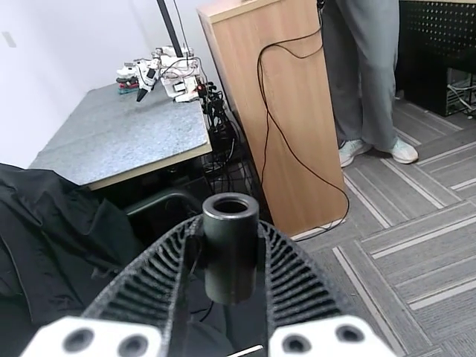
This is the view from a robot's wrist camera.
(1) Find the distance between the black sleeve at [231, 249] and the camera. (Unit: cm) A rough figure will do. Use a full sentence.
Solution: The black sleeve at [231, 249] sits 12 cm from the camera.
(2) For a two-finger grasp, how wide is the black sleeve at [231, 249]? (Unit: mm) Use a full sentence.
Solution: Measured across, the black sleeve at [231, 249] comes to 21 mm.
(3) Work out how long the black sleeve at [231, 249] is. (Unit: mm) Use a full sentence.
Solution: At full length, the black sleeve at [231, 249] measures close to 44 mm.
